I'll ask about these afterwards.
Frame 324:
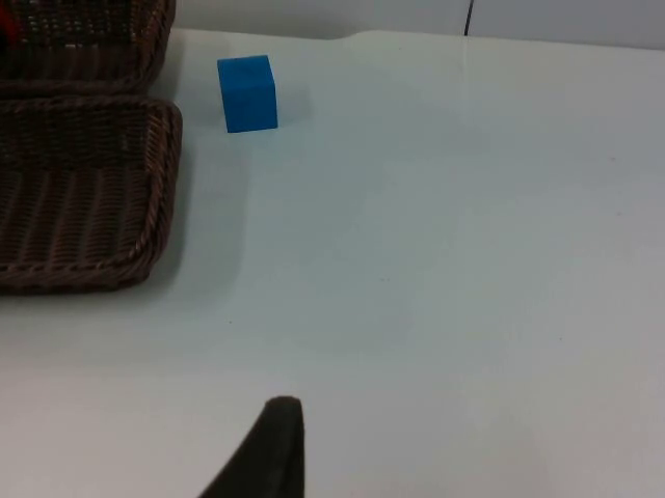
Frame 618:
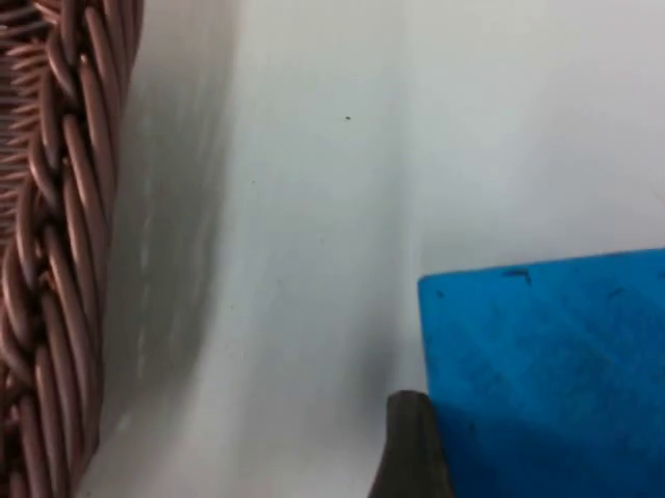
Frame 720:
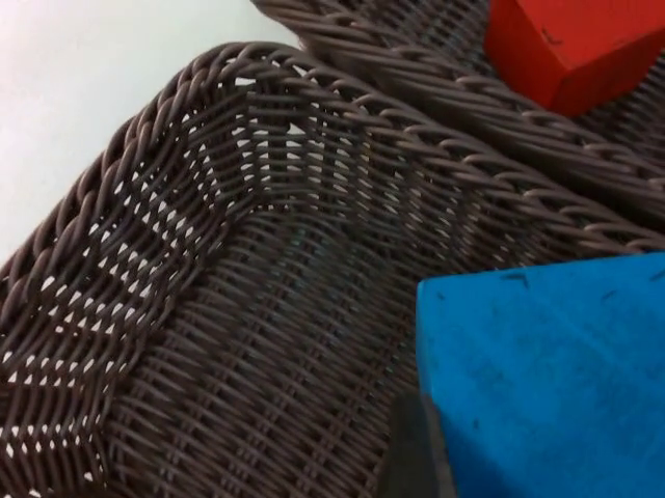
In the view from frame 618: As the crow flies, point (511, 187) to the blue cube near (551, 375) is 73 mm.
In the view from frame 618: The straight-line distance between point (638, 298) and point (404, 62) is 103 mm.
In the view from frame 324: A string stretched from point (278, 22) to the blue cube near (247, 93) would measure 206 mm.
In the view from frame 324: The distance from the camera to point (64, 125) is 538 mm.
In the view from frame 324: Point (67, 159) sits 553 mm from the camera.
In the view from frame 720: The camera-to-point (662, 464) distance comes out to 100 mm.
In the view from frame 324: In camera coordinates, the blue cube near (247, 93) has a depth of 579 mm.
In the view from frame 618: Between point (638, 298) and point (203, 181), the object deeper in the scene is point (203, 181).
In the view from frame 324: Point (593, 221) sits 541 mm from the camera.
